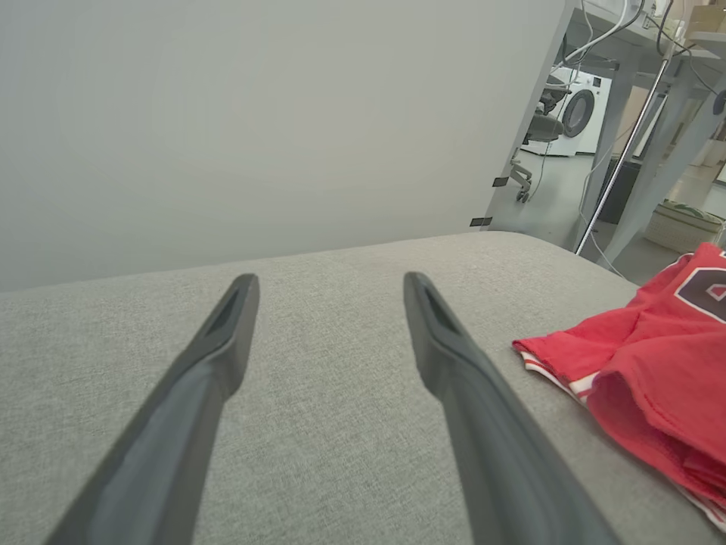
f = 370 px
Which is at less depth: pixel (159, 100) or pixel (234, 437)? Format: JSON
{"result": "pixel (234, 437)"}
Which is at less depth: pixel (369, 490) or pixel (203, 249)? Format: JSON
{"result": "pixel (369, 490)"}
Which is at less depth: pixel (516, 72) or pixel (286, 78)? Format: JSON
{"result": "pixel (286, 78)"}
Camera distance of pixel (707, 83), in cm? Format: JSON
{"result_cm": 108.4}
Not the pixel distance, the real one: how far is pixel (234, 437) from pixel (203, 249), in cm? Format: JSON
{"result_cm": 42.5}
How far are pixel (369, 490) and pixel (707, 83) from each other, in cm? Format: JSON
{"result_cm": 146.5}
